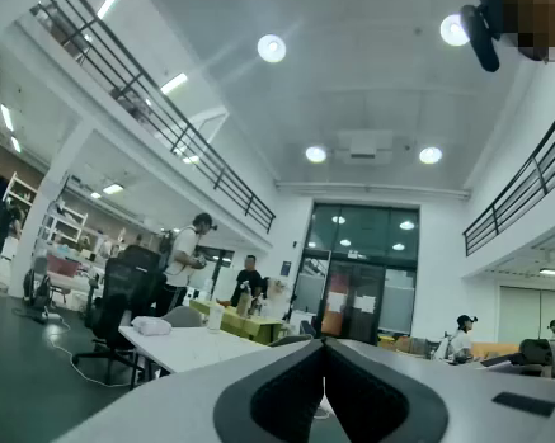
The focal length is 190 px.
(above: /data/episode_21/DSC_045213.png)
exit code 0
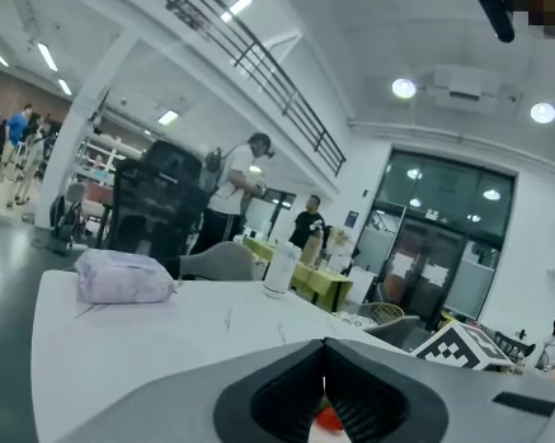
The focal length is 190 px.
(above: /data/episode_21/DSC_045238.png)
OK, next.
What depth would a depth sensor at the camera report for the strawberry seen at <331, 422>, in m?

0.17

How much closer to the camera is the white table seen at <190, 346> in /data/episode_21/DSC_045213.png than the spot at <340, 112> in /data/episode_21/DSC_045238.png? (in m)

4.26

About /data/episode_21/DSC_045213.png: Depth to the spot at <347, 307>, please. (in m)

4.91

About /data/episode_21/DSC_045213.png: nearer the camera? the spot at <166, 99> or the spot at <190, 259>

spot at <190, 259>

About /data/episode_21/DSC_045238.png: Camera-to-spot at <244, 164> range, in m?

1.78

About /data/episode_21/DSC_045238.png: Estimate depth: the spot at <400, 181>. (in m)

4.73

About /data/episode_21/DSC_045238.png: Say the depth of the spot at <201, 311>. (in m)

0.38

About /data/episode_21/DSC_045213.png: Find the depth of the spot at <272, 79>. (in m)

4.26

